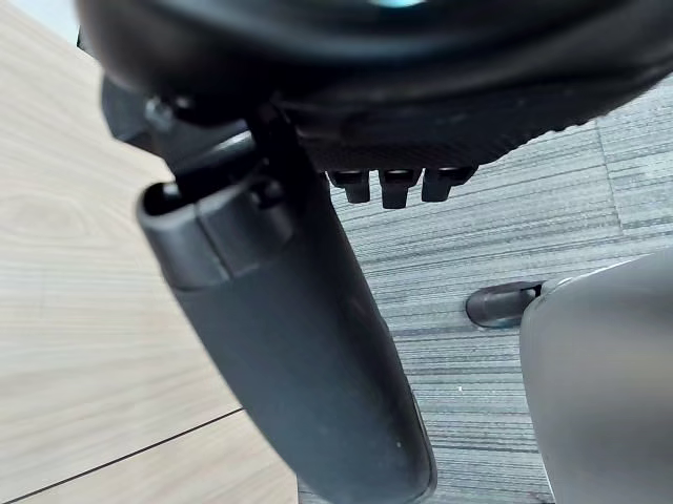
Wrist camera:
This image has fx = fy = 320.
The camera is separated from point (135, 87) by 4.7 cm.
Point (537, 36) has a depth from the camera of 4.2 cm.
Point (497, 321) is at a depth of 53.1 cm.
